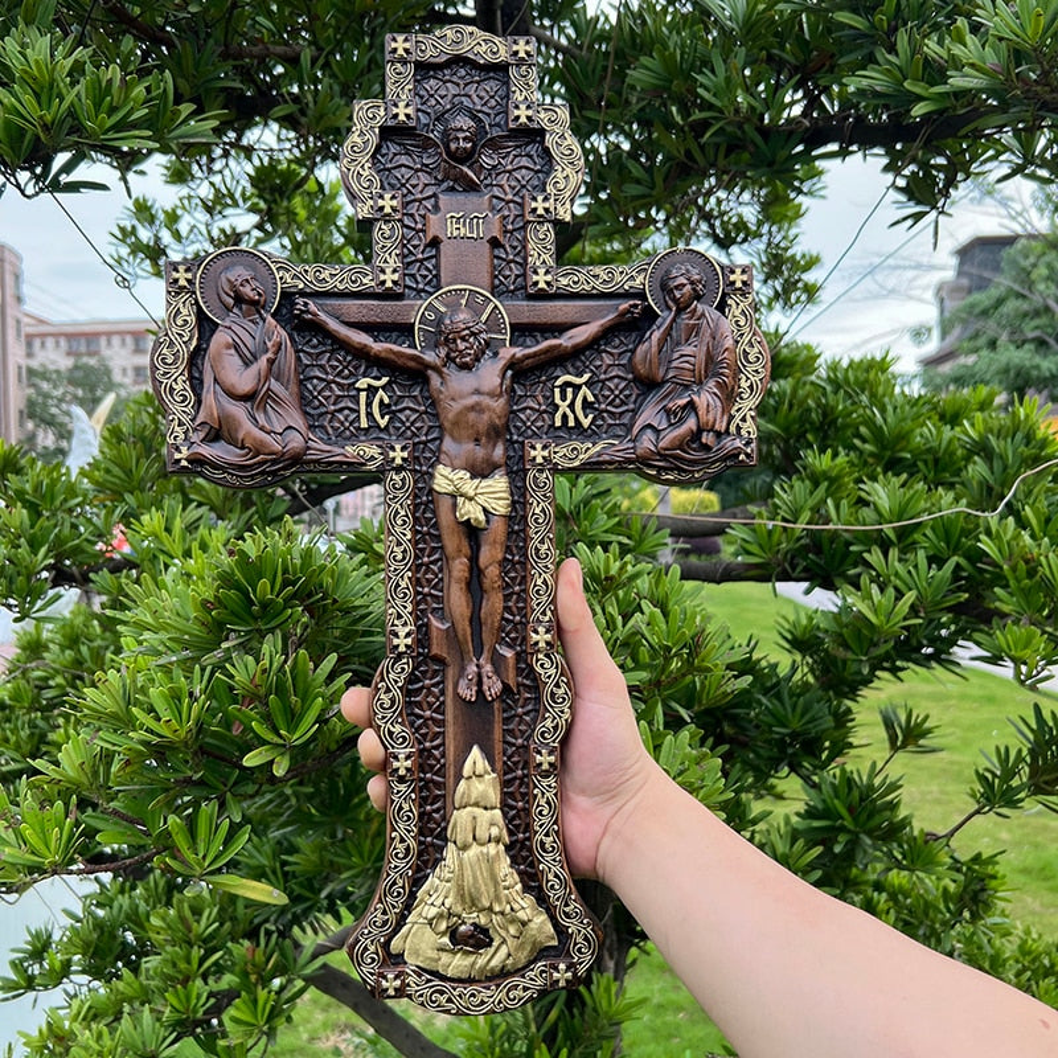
[INFO] the point at (807, 564) or the orthodox crucifix in front: the orthodox crucifix
[INFO] the golden rock carving @ (475, 894) to the orthodox crucifix @ (463, 470) straight line: 17 cm
[INFO] the point at (179, 23) range from camera: 62 cm
[INFO] viewer distance to the point at (456, 591): 55 cm
[INFO] estimated depth of the golden rock carving: 53 cm
